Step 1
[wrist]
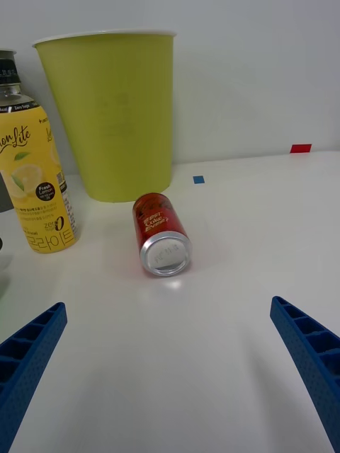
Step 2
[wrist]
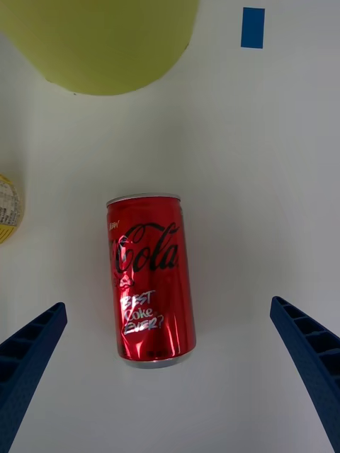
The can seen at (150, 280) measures 5 centimetres across.
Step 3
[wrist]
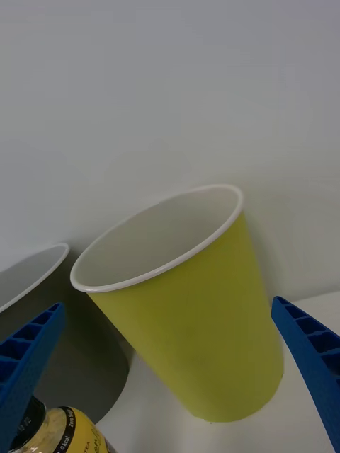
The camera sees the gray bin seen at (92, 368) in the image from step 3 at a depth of 38 centimetres.
